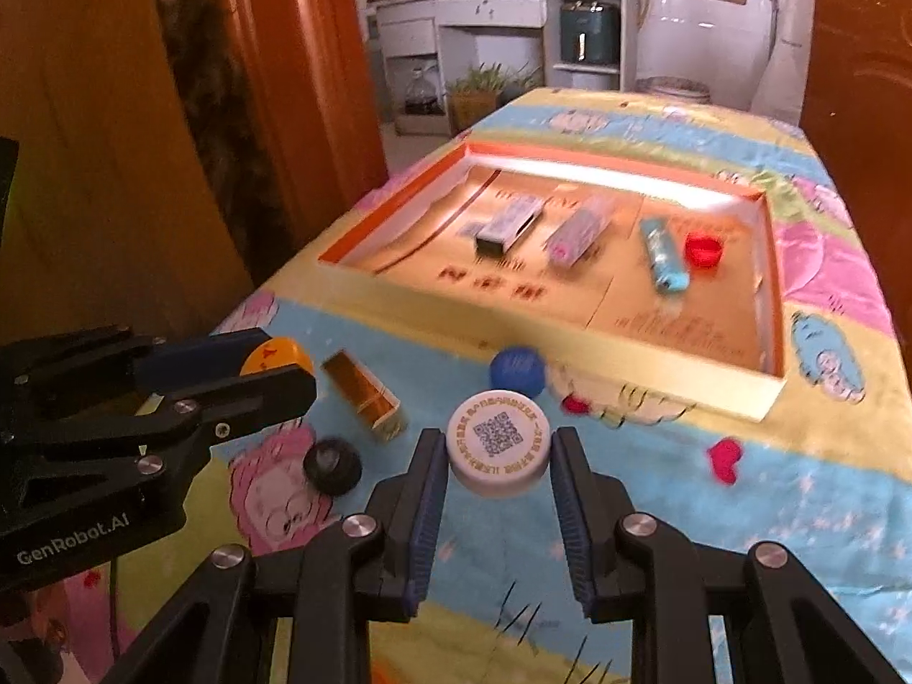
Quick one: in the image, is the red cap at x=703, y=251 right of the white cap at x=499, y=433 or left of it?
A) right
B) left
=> A) right
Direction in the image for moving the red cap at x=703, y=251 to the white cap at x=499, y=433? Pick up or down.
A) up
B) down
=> B) down
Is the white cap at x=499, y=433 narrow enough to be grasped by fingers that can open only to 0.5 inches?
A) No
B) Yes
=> A) No
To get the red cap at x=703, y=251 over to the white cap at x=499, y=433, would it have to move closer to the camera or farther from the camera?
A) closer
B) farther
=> A) closer
